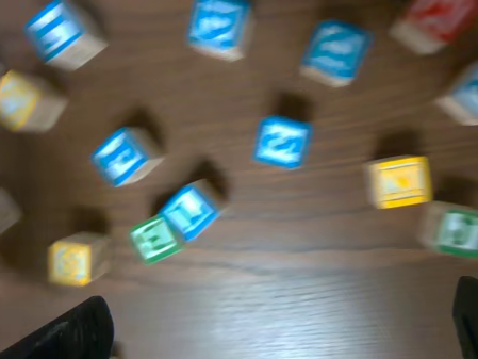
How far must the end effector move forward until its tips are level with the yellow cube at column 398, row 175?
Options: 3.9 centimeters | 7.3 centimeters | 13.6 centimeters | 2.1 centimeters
13.6 centimeters

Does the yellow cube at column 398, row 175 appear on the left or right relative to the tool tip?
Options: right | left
right

